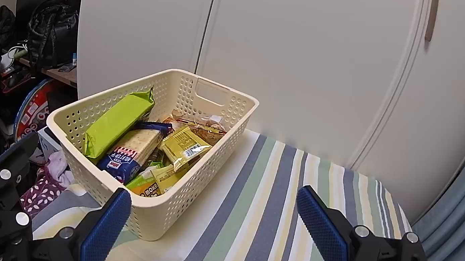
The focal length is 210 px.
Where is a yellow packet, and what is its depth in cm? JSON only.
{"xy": [184, 143], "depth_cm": 25.7}
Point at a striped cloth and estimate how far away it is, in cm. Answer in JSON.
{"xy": [248, 237], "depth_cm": 24.6}
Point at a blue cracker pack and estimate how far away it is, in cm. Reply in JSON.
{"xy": [134, 148], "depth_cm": 24.1}
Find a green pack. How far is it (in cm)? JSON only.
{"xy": [117, 119], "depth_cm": 24.0}
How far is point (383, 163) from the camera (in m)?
0.39
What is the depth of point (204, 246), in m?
0.22
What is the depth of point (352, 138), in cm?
39.5
